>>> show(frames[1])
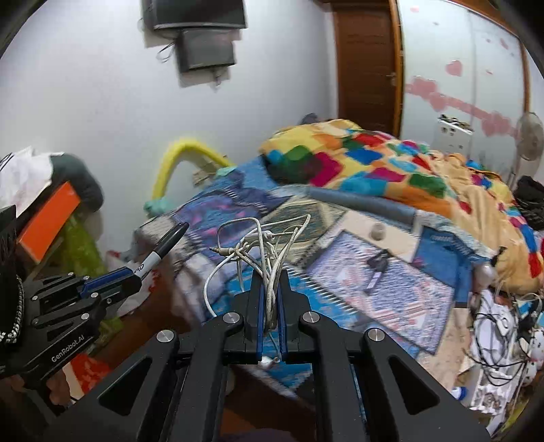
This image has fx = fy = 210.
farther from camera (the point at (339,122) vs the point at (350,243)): The point at (339,122)
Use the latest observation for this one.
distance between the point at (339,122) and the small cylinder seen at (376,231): 92.2 centimetres
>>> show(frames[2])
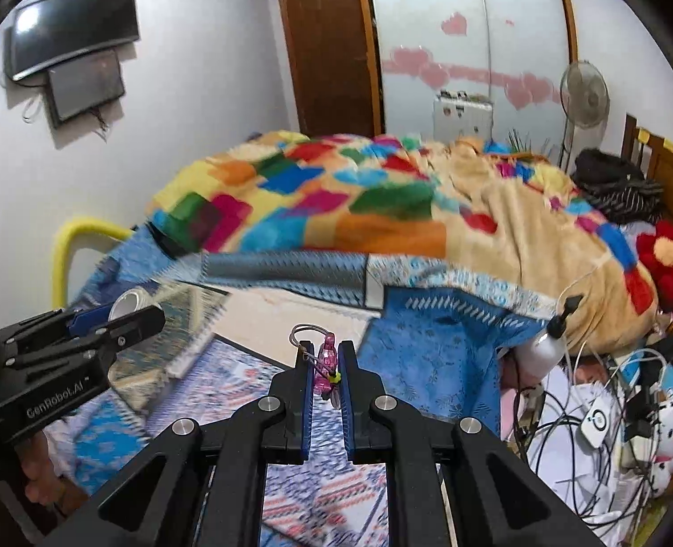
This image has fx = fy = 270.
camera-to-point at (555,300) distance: 30.7 centimetres
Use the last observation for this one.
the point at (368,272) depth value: 41.3 centimetres
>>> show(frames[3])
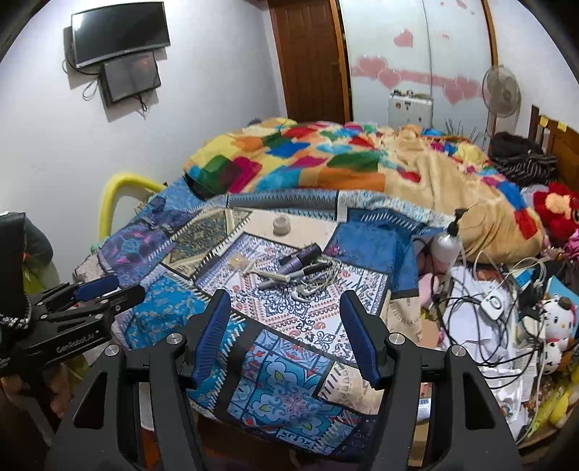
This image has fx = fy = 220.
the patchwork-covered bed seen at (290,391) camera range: 26.4 centimetres
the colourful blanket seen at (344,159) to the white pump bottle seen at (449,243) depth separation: 23.3 centimetres
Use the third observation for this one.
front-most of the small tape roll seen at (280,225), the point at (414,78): The small tape roll seen at (280,225)
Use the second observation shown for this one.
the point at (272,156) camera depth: 79.8 centimetres
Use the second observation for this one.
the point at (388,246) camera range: 41.9 centimetres
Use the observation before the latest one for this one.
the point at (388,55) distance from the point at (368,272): 181.5 centimetres
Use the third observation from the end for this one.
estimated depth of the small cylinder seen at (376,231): 45.4 centimetres
